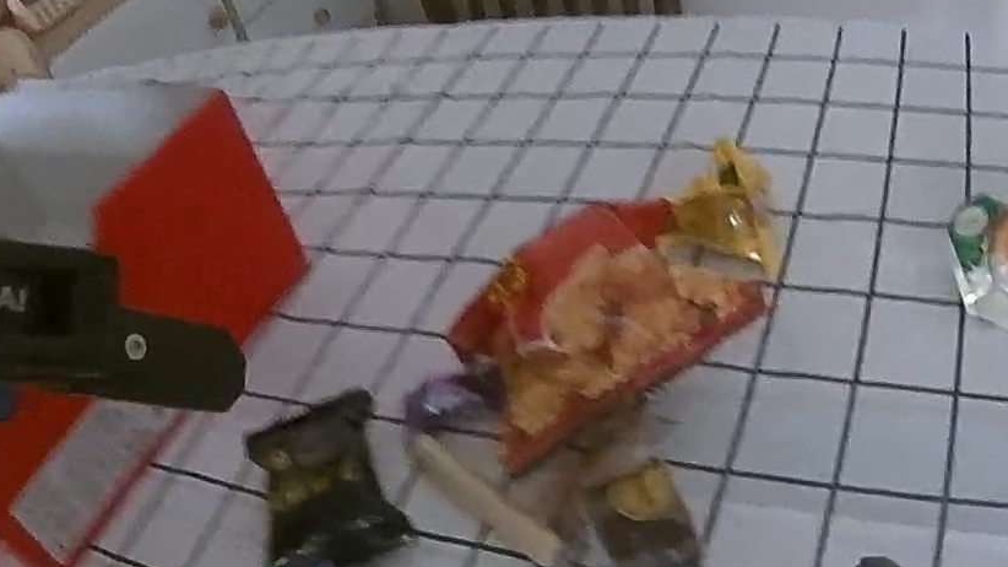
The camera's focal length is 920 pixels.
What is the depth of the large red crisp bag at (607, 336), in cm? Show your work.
True size: about 6.4 cm
Endpoints: (543, 235), (642, 391)
Size in pixels = sqrt((642 - 543)^2 + (391 - 235)^2) = 185 px
Depth = focal length * true size / size in pixels = 920 * 6.4 / 185 = 31.8 cm
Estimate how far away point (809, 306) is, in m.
0.351
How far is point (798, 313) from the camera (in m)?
0.351
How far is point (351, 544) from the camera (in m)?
0.294
